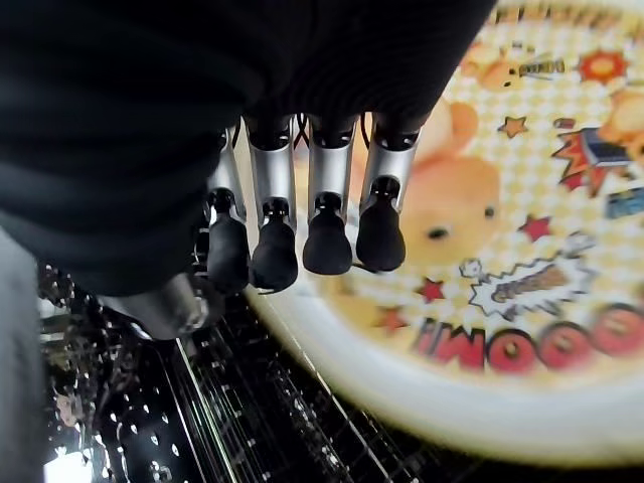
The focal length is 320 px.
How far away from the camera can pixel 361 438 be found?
19.6cm

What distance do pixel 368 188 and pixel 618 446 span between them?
0.481ft

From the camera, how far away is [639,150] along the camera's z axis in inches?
5.98

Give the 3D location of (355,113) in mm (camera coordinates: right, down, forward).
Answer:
(13, -38, 84)

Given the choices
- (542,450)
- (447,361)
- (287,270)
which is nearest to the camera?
(287,270)

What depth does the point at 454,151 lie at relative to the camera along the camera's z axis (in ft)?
0.67

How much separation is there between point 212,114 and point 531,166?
7.33 inches

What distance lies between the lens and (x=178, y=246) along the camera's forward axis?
0.300 ft

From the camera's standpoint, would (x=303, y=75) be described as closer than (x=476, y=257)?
Yes

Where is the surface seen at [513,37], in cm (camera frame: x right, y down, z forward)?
(12.2, -13.0, 18.6)

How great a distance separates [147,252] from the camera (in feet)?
0.27

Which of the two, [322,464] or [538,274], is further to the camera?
[322,464]

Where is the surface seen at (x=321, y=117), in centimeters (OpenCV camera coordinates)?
(0.4, -3.8, 8.7)

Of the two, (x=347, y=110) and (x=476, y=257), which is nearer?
(x=347, y=110)

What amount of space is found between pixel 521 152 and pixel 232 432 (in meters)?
0.29

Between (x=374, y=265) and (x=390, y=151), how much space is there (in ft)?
0.13

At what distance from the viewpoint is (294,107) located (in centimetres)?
7.9

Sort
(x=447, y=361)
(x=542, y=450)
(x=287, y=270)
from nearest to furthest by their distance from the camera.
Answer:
(x=287, y=270), (x=542, y=450), (x=447, y=361)

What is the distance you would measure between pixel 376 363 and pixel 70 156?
0.18 m

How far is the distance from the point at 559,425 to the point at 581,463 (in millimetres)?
15

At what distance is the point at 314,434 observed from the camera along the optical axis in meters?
0.22

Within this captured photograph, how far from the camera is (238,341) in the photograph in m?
0.28

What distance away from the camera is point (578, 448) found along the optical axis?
0.14 m
